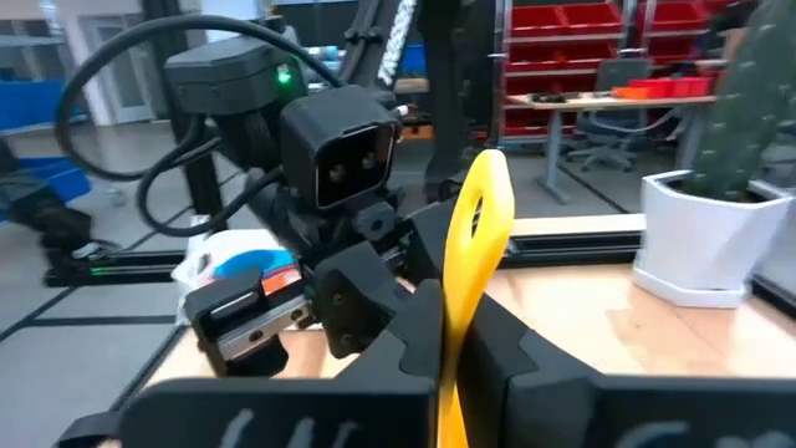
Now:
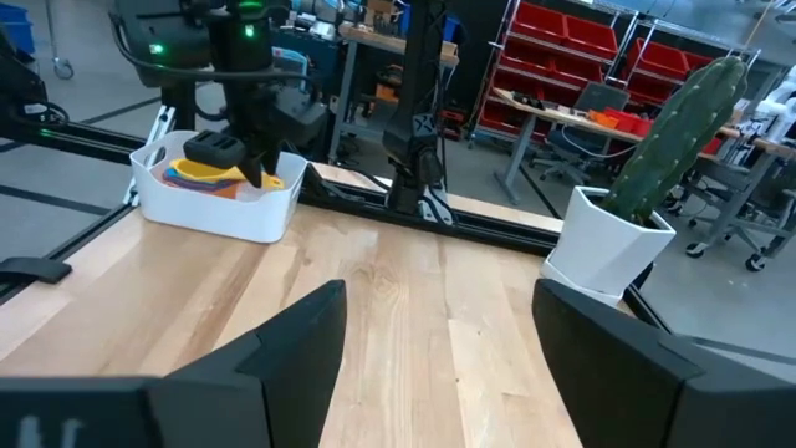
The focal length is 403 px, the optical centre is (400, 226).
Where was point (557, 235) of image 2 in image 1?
[638, 234]
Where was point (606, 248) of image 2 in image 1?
[709, 238]
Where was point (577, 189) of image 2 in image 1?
[648, 180]
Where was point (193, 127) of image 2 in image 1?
[226, 226]
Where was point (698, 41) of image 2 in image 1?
out of view
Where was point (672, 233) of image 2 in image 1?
[786, 200]
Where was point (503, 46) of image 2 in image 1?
[505, 54]
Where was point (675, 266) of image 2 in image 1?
hidden
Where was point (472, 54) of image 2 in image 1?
[476, 71]
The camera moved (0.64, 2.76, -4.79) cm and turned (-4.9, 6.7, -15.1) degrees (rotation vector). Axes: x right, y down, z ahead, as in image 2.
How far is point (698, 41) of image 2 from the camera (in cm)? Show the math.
Match in image 1: out of view, so can't triangulate
Estimated depth ≈ 395.2 cm
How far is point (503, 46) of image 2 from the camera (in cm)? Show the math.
Match in image 1: (505, 54)
Lens distortion: small
Corrected for the turn = (505, 54) rotated by (4.9, -6.7, 15.1) degrees = (505, 46)
Shift in x = 505 - 503 = 2 px, too small to triangulate
Estimated depth ≈ 361.6 cm
